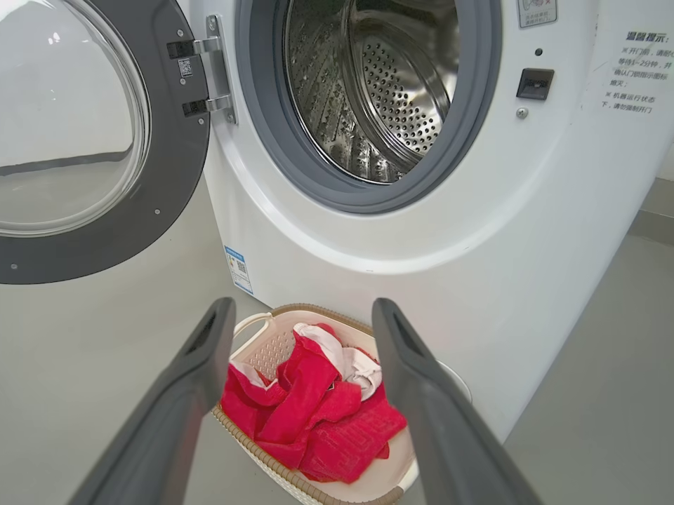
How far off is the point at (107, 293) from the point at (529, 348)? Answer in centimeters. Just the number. 89.5
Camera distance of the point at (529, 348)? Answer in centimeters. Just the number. 39.0
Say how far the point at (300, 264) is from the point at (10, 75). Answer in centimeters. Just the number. 45.0
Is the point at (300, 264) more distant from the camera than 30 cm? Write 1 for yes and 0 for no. 1
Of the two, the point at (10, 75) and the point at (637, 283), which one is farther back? point at (637, 283)
